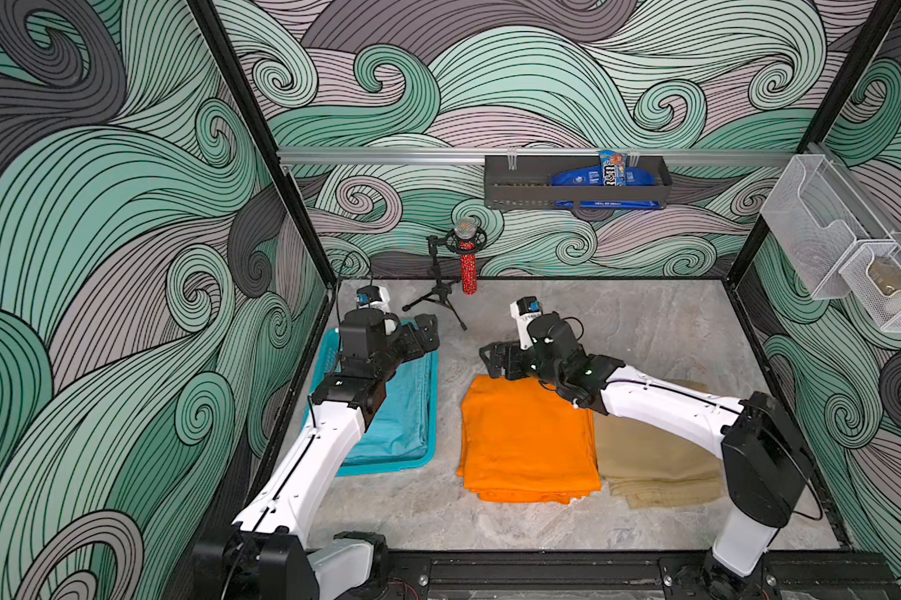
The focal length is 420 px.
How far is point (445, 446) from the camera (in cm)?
91.8
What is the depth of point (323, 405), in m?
0.552
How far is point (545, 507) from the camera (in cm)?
83.3
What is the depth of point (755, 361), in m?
1.057
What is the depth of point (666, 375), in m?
1.026
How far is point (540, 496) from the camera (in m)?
0.833
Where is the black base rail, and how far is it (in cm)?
(408, 579), 74.0 cm
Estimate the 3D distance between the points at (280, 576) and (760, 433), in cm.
58.0
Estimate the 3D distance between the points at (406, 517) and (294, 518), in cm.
44.2
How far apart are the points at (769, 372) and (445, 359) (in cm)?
82.7
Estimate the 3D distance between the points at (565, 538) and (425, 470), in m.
0.306
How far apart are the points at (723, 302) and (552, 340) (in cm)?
76.8
